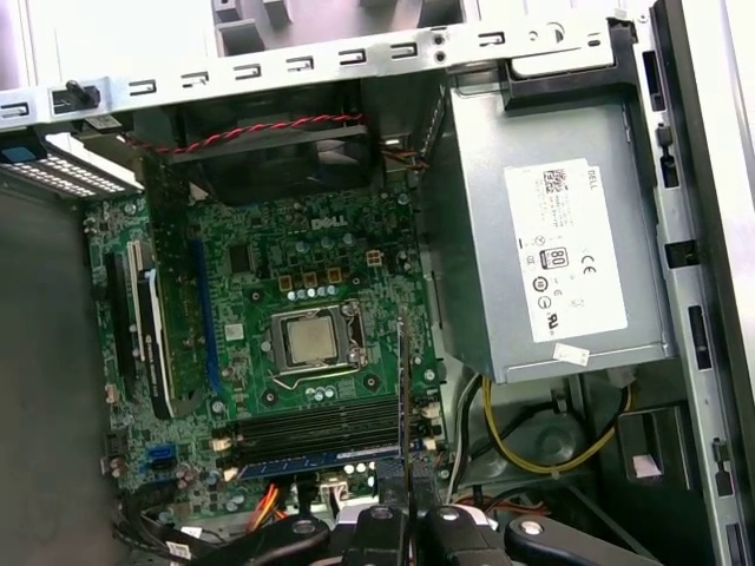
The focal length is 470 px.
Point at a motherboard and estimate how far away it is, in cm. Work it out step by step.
Pixel: (253, 321)
Edges: (102, 344), (429, 320)
Apparent size = √((429 − 102)² + (344 − 320)²) = 328 px
Real size ≈ 24.2 cm
Distance from the camera = focal length × real size ÷ apparent size = 470 × 24.2 ÷ 328 = 34.7 cm
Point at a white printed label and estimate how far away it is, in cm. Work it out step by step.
Pixel: (562, 229)
Edges: (550, 164), (581, 335)
Apparent size = √((581 − 550)² + (335 − 164)²) = 174 px
Real size ≈ 7.8 cm
Distance from the camera = focal length × real size ÷ apparent size = 470 × 7.8 ÷ 174 = 21.1 cm
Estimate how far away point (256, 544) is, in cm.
9.5
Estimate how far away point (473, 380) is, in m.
0.34
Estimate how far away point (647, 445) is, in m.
0.21
